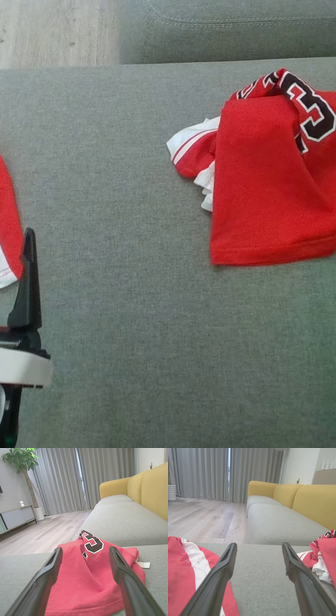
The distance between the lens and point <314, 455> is 1.68 meters.
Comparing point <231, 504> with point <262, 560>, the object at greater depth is point <231, 504>.
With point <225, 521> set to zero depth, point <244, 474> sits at 1.53 meters.
